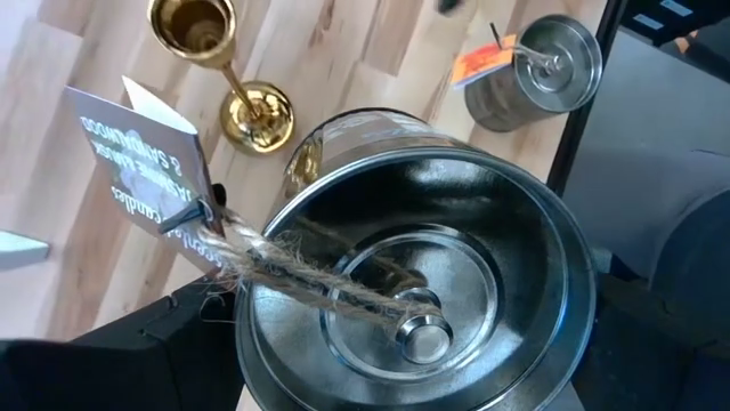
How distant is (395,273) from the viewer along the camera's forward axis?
3.04 inches

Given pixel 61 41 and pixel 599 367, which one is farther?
pixel 61 41

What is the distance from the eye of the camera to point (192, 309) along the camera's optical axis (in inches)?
2.77

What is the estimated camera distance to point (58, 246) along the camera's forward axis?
0.312m

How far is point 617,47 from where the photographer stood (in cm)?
141.0

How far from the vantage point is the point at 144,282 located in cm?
32.4

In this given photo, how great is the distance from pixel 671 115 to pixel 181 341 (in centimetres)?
190.6

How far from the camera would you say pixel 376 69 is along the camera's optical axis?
35.3 centimetres

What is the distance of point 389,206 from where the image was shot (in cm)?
7.8

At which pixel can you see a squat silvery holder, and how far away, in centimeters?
(422, 287), 7.6 centimeters

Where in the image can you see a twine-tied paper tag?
(143, 166)

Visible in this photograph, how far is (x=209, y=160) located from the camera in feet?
1.084

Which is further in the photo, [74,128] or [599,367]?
[74,128]

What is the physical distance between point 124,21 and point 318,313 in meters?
0.362

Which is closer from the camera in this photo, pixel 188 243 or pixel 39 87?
pixel 188 243

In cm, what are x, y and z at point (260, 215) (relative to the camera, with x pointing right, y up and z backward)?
(-9.8, -0.6, -33.9)

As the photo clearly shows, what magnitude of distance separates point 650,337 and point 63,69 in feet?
1.374

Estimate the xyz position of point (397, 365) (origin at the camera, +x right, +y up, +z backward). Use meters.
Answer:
(0.007, -0.036, -0.084)
